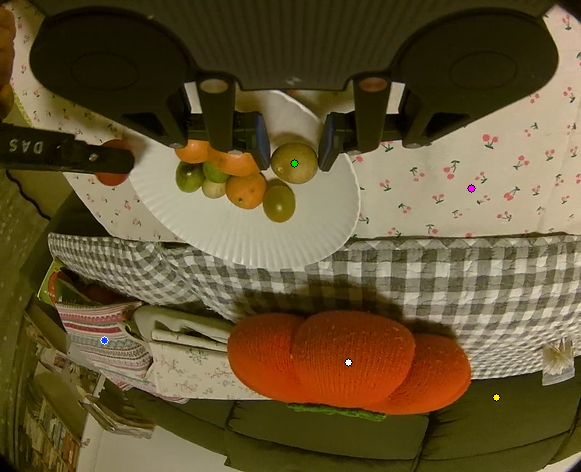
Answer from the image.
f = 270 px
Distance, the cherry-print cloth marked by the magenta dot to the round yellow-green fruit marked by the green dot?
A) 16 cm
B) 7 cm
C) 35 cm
A)
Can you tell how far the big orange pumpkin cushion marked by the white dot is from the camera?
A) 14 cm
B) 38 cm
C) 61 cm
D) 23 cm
D)
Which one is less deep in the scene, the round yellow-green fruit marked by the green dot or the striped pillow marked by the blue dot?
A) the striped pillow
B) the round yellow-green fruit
B)
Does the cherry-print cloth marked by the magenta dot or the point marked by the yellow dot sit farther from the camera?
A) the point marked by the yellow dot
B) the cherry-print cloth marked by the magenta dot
A)
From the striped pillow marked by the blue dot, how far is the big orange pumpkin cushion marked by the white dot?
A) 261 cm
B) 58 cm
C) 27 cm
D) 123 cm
B)
